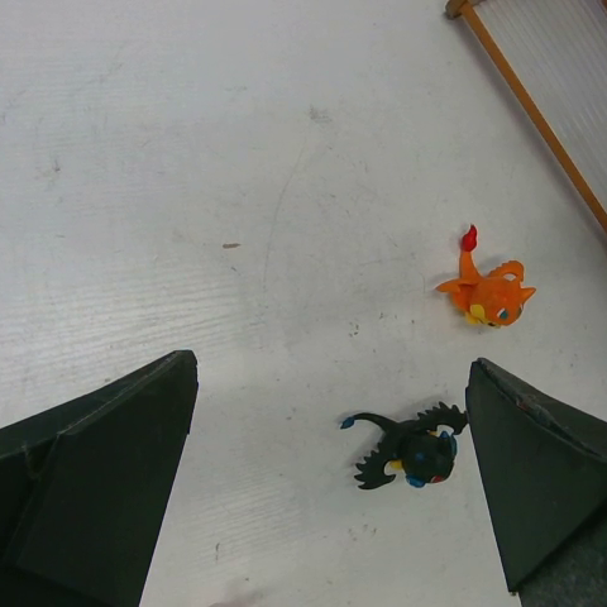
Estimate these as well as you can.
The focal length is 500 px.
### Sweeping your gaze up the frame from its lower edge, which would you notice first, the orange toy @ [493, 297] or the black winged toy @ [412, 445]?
The black winged toy.

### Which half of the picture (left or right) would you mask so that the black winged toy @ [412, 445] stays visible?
Left.

